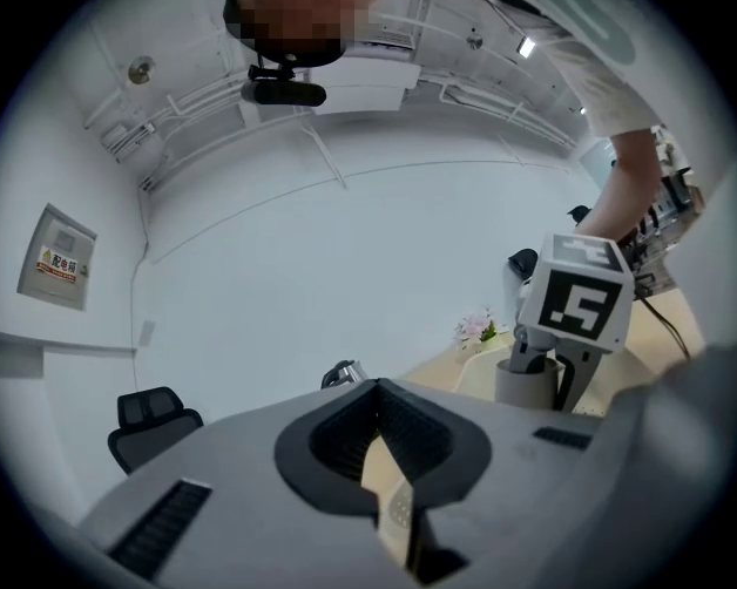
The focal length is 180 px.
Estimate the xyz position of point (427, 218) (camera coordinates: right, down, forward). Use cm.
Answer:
(37.8, -48.6, 105.1)

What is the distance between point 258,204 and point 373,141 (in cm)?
104.2

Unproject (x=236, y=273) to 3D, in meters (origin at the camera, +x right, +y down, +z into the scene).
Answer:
(-0.724, -0.113, 0.840)

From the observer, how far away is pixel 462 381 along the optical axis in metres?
0.31

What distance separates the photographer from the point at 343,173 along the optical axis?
1073 mm

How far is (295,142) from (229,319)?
1.40m

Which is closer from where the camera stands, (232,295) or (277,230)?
(232,295)

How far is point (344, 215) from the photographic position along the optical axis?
0.99m

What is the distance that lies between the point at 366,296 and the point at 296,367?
0.49m

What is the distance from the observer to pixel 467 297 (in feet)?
3.13

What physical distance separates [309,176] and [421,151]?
37.86 inches

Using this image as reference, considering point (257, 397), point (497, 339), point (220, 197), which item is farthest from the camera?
point (220, 197)

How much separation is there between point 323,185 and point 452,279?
1.00 metres

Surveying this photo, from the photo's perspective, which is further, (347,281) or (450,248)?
(450,248)

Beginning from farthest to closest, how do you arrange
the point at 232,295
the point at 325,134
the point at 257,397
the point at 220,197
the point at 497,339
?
1. the point at 325,134
2. the point at 220,197
3. the point at 232,295
4. the point at 257,397
5. the point at 497,339

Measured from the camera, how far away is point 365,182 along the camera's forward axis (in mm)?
1071

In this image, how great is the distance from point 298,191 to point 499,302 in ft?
4.78

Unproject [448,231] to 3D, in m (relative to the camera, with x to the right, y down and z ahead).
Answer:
(0.516, -0.405, 1.046)

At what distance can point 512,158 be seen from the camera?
1458 mm

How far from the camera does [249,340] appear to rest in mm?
772

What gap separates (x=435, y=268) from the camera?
38.36 inches

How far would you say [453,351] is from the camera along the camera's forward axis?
829 millimetres
